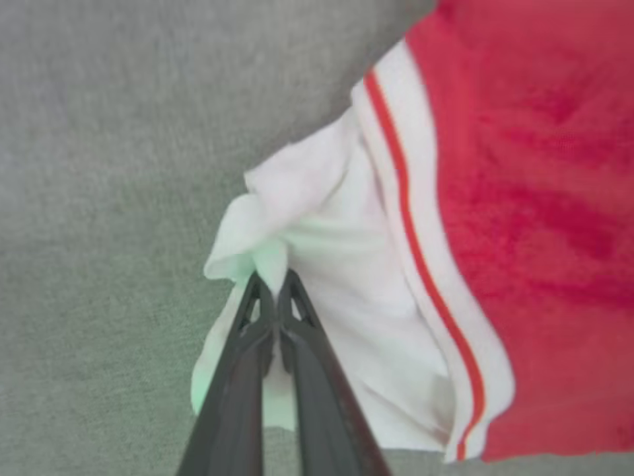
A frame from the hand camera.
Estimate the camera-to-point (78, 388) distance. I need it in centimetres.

about 13.3 cm

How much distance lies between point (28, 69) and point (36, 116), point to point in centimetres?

about 2.0 cm

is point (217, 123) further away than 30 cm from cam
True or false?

false

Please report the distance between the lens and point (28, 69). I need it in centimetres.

about 11.8 cm

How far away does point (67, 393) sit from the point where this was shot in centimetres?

about 13.3 cm

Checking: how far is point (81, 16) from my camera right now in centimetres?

about 11.9 cm

